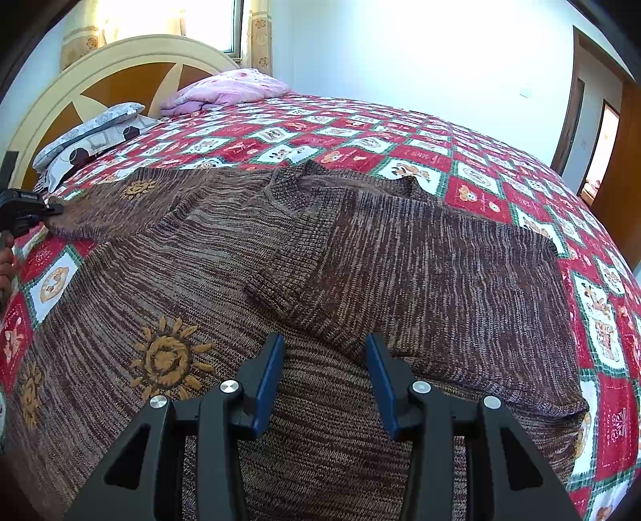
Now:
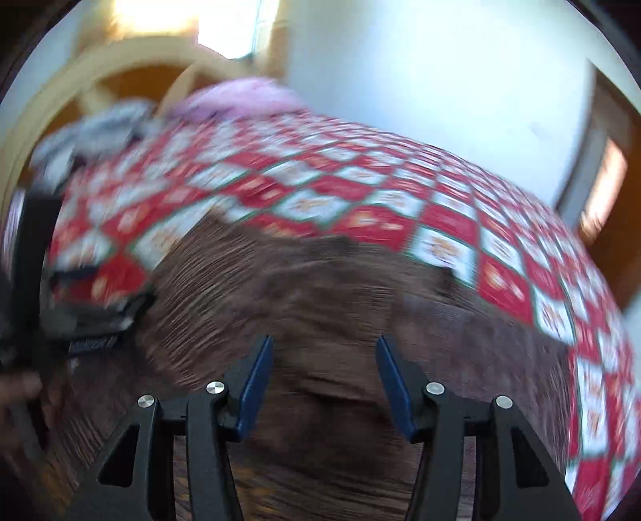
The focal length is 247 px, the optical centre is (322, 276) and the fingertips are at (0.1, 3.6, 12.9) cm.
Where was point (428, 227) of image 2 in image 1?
[398, 158]
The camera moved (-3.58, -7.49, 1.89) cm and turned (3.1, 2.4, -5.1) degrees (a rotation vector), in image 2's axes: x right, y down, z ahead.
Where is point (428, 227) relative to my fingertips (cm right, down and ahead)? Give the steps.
In image 1: (398, 158)
Lens distortion: too large to triangulate
Depth ≈ 30.8 cm
Right of the camera ≈ 14.3 cm
Down from the camera ≈ -6.6 cm
Offset = (right, down, depth) - fingertips = (14.3, -6.6, 30.8) - (0.1, 3.6, 12.9) = (14.2, -10.2, 17.9) cm
Between the fingers? no
